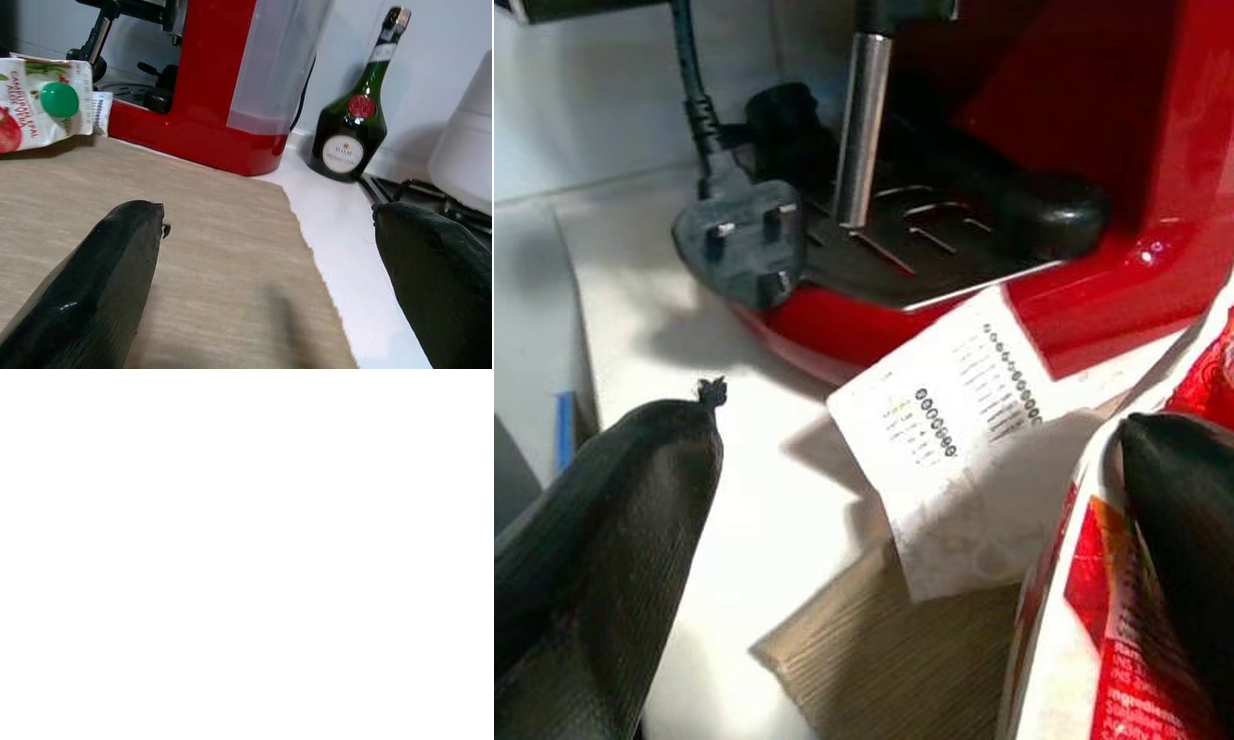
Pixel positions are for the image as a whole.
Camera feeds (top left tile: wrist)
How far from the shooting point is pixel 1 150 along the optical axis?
232 mm

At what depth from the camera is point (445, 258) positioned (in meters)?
0.067

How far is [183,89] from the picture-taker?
1.109 feet

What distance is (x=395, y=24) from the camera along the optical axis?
1.320 feet

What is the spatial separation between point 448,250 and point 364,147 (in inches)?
15.44

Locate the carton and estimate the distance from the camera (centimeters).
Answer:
[42, 100], 24.8 centimeters

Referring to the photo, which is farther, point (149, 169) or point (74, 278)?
point (149, 169)

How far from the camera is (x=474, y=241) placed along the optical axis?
0.068 m

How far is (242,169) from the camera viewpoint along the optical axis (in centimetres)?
36.3

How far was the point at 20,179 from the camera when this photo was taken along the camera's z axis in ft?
0.716

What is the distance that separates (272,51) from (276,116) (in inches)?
2.80

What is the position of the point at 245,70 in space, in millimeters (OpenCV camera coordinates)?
(0, -115, 322)

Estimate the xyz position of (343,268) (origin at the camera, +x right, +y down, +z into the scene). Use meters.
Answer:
(0.074, 0.066, 0.235)

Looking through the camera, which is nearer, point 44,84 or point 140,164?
point 44,84

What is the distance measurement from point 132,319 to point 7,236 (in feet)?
0.438

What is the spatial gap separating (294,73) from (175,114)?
0.460 ft

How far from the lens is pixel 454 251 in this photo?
6.6cm

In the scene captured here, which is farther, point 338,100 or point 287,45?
point 338,100
